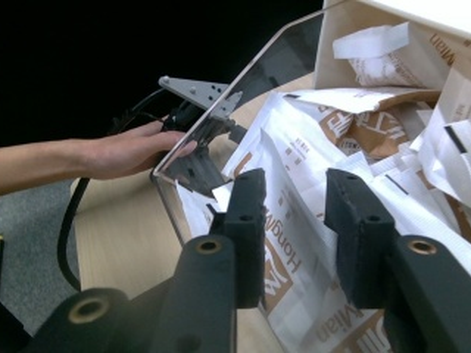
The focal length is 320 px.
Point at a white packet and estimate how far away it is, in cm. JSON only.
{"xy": [390, 53], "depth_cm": 13.5}
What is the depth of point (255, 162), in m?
0.154
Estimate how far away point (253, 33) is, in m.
0.687
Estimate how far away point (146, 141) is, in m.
0.347
